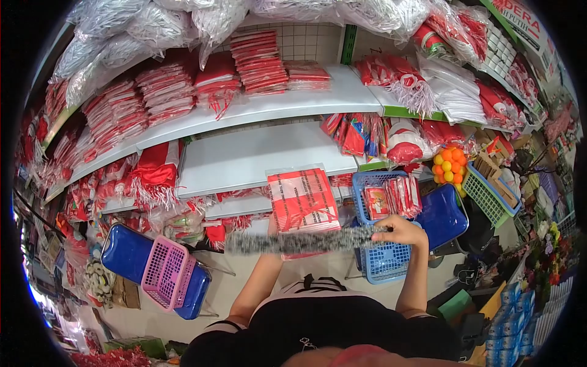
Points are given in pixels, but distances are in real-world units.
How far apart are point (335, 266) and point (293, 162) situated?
90.2 cm

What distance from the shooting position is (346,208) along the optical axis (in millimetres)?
1461

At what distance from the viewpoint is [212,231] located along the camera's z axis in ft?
4.267

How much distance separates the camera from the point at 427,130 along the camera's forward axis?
85.3 cm

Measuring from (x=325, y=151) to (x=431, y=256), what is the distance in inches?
42.52

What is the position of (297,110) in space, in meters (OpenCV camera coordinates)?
(-0.010, -0.219, 0.529)

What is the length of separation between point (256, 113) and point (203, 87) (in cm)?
21.1

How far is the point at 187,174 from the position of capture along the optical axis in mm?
830

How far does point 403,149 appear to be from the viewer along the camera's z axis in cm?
80.3

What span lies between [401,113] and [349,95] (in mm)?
208

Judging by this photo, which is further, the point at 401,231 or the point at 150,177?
the point at 150,177

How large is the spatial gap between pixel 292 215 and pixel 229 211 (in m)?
0.858

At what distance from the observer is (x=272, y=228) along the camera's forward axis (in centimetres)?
38.3

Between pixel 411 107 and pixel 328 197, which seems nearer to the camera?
pixel 328 197

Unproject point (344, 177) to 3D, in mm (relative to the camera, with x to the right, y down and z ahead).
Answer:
(257, -43, 1109)

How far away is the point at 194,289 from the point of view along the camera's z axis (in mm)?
841

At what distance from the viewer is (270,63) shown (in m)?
0.487

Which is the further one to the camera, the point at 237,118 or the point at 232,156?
the point at 232,156

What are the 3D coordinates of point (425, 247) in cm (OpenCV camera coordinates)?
(26.9, 13.6, 32.6)

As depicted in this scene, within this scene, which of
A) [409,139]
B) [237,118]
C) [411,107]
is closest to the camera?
[237,118]

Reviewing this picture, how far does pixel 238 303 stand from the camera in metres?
0.346

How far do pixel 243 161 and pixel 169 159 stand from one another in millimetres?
378

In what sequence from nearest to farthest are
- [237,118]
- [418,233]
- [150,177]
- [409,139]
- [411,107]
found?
[418,233] < [237,118] < [411,107] < [150,177] < [409,139]
